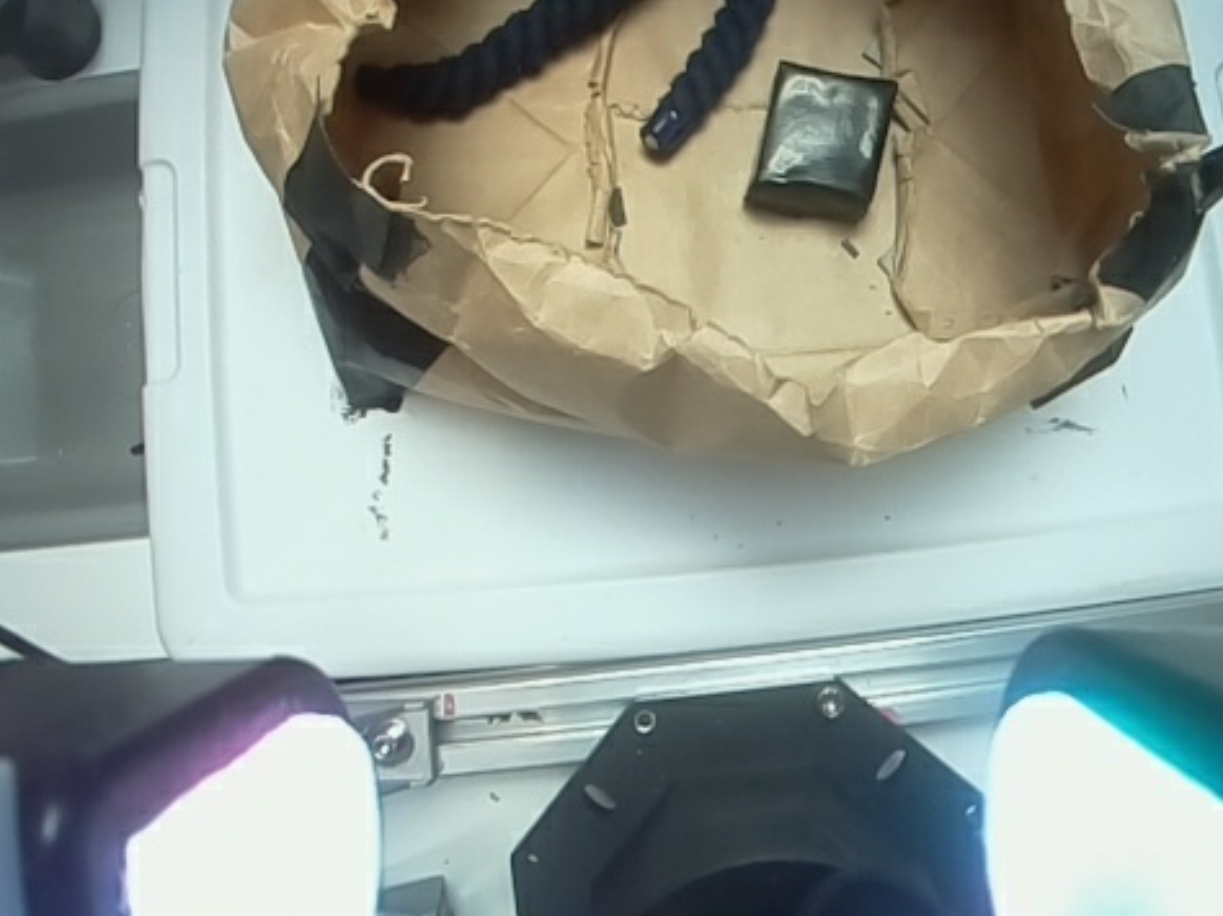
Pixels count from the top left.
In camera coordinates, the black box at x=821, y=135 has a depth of 29 cm.
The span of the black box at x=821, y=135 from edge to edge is 4 cm.
